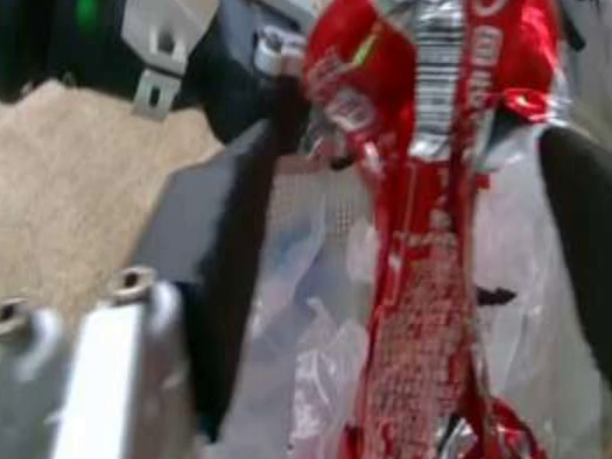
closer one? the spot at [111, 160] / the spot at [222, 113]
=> The spot at [222, 113]
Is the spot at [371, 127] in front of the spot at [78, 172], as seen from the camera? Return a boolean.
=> True
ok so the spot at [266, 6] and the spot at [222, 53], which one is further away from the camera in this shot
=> The spot at [266, 6]
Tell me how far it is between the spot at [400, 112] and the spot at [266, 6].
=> Approximately 4 inches
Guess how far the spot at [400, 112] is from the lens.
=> Approximately 6 inches
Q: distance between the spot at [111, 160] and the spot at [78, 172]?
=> Approximately 2 inches
